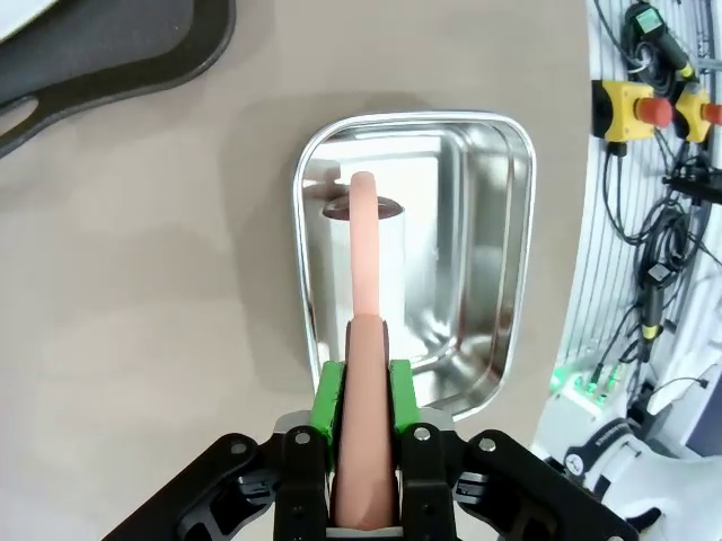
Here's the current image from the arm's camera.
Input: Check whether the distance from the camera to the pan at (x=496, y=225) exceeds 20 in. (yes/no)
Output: no
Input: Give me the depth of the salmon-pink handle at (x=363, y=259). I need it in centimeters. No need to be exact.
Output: About 16 cm.
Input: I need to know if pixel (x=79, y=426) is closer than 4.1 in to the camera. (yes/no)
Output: no
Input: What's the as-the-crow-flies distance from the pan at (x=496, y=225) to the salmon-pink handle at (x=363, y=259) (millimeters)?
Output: Somewhere around 107 mm.
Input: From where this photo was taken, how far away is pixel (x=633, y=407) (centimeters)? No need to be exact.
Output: Looks like 82 cm.
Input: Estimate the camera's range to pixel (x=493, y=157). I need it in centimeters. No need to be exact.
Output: The depth is 22 cm.
